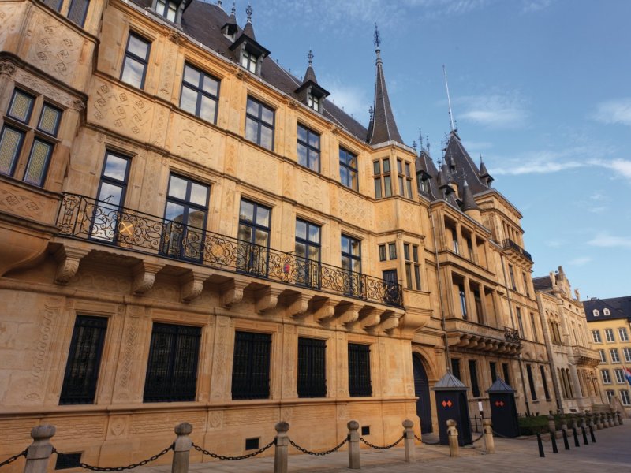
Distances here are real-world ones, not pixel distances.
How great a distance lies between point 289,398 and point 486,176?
28.7 meters

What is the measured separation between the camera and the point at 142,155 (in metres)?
10.9

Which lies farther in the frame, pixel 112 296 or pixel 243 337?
pixel 243 337

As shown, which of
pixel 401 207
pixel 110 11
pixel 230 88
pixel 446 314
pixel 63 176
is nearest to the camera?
pixel 63 176

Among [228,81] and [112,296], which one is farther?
[228,81]

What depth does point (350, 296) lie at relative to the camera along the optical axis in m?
14.1

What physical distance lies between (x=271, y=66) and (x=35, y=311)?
1488cm

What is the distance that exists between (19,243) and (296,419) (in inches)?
331

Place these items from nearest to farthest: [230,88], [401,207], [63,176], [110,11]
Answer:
[63,176] < [110,11] < [230,88] < [401,207]

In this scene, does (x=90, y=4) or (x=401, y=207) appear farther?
(x=401, y=207)

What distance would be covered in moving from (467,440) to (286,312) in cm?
826

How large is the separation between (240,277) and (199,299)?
1257mm

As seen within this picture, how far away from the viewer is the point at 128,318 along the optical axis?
9.46 m

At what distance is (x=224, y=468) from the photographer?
8.74 metres

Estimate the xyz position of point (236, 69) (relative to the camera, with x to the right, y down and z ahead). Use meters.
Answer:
(-2.66, -5.63, 13.68)

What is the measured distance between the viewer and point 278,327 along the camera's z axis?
12.4 meters

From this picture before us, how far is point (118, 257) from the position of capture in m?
9.02

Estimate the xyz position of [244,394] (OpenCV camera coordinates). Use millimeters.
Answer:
(-1949, 4337, 11120)

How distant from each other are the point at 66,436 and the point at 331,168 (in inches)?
475

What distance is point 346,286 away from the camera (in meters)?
14.4

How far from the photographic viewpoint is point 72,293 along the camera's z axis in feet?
28.8

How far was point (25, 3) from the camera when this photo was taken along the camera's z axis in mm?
8459

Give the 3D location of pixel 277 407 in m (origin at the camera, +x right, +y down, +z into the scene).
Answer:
(-1.08, 4.89, 11.55)
